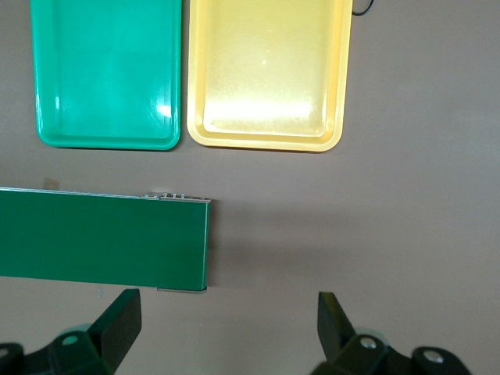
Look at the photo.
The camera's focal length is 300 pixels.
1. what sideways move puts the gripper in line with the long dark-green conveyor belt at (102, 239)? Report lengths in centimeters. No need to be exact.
About 23 centimeters left, I think.
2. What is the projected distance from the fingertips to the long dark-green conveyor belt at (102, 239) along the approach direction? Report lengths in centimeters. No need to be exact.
33 centimeters.
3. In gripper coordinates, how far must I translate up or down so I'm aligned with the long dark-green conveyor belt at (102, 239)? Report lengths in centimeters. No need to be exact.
Go 6 centimeters down.
